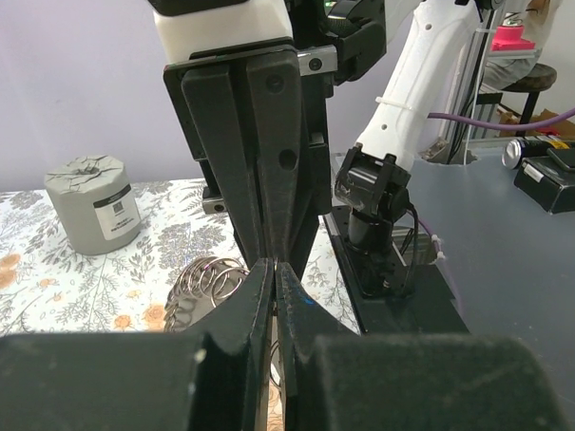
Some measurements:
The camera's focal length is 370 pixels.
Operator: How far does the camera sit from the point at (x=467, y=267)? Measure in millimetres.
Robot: Roughly 518mm.
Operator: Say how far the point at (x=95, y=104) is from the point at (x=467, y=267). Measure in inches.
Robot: 26.1in
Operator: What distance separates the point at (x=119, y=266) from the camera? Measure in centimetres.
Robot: Maybe 52.1cm.
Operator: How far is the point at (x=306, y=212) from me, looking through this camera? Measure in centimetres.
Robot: The camera is 20.8cm from the point at (x=306, y=212).
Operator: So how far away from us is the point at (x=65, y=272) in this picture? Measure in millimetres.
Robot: About 509mm.
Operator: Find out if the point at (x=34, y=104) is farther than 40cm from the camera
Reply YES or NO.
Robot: YES.
